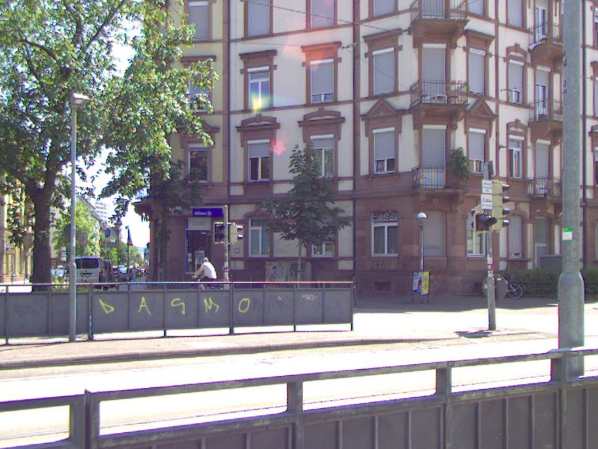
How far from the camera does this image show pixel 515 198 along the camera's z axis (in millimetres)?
33685

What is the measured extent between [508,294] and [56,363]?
23721 millimetres

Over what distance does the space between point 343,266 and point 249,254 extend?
4.91 metres

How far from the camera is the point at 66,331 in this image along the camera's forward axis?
36.0 ft

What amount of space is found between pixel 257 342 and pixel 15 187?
12.6m

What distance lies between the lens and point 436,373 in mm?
8916

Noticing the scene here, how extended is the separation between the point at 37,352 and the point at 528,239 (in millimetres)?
29300

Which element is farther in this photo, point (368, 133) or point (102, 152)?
point (368, 133)

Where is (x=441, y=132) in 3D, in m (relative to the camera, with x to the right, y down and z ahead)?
(6.49, -4.03, 31.24)

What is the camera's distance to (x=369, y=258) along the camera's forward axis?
3158cm

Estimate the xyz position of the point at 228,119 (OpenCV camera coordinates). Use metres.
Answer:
(-3.68, -5.22, 34.44)

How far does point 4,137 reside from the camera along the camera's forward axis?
17.6 metres

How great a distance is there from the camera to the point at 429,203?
3098 cm

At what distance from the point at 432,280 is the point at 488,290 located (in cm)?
1494

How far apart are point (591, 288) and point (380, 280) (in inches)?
366

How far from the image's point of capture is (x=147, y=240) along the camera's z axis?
35461 millimetres

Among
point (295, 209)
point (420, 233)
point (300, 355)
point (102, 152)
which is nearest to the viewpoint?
point (300, 355)

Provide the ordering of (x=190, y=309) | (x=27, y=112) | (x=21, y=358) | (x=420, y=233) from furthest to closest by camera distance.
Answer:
1. (x=420, y=233)
2. (x=27, y=112)
3. (x=190, y=309)
4. (x=21, y=358)

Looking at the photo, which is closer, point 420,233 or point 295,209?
point 295,209

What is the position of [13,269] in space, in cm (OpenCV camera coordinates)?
(-3132, 469, 6993)

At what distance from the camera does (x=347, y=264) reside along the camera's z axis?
32.4 meters

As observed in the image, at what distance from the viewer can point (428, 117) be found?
102 feet
